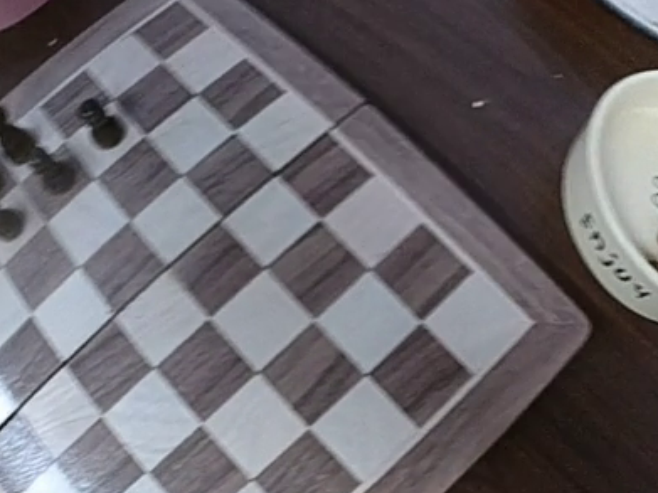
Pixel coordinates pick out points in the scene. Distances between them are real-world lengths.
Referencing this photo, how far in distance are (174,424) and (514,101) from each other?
0.751 feet

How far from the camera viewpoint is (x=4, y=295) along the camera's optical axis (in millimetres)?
232

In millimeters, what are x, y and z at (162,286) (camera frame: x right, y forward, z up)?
(-70, 231, -16)

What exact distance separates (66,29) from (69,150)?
0.111 meters

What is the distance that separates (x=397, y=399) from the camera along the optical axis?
21.5 cm

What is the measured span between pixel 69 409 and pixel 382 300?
13.9 centimetres

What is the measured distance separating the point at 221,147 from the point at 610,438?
0.727 ft

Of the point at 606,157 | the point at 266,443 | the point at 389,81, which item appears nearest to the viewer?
the point at 266,443

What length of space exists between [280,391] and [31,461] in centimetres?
11.4

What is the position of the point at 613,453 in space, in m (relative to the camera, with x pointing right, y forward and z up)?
(0.130, 0.227, -0.094)

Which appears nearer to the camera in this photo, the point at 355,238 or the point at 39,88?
the point at 355,238

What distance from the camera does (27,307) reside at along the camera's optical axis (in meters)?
0.230

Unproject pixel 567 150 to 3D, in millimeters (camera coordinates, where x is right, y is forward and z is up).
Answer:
(123, 276, 51)

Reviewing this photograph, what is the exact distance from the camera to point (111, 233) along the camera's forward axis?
24.0 centimetres

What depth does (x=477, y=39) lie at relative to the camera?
0.300 metres

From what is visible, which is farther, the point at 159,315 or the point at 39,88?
the point at 39,88

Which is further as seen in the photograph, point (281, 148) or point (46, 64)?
point (46, 64)

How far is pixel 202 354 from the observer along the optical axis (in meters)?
0.222

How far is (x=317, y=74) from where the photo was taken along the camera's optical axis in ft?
0.862

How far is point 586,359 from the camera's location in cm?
24.2

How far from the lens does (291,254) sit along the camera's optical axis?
9.23 inches

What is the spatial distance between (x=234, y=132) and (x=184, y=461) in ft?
0.472

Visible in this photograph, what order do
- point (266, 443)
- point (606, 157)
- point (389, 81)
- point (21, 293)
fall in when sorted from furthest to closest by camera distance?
point (389, 81), point (606, 157), point (21, 293), point (266, 443)
